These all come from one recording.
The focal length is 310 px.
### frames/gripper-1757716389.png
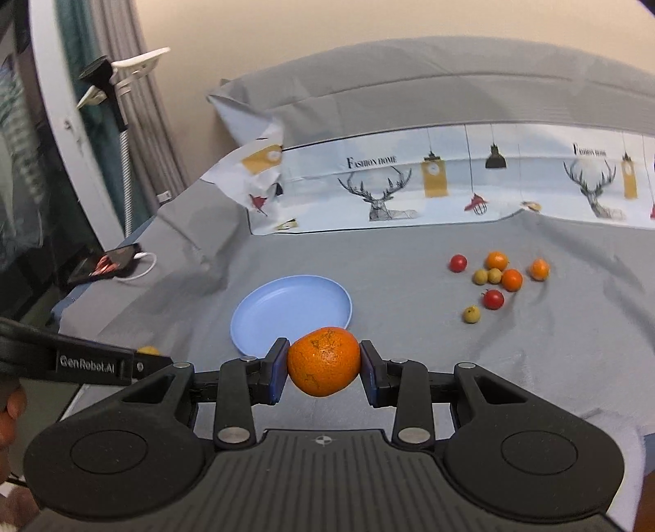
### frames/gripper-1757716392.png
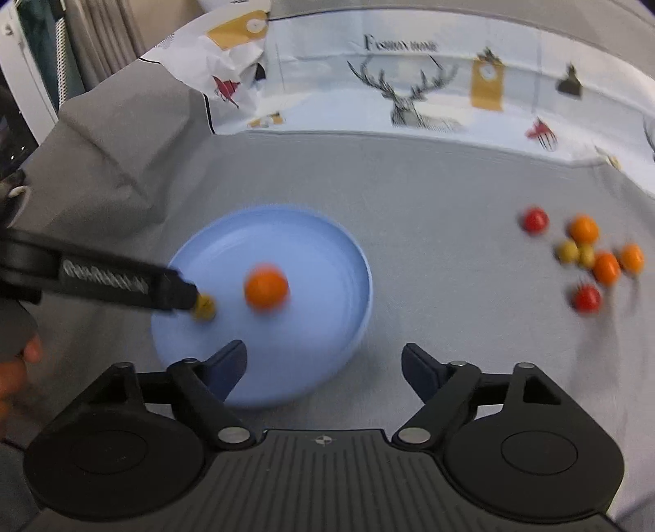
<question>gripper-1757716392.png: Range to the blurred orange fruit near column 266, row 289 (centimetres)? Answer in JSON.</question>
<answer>{"estimate_cm": 24.3}</answer>
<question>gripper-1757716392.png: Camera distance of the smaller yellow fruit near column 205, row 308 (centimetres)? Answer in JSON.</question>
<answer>{"estimate_cm": 24.5}</answer>
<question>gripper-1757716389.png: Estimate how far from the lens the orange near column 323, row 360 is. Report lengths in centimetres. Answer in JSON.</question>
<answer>{"estimate_cm": 11.7}</answer>
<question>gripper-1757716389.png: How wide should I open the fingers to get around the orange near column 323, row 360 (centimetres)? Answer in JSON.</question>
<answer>{"estimate_cm": 3.1}</answer>
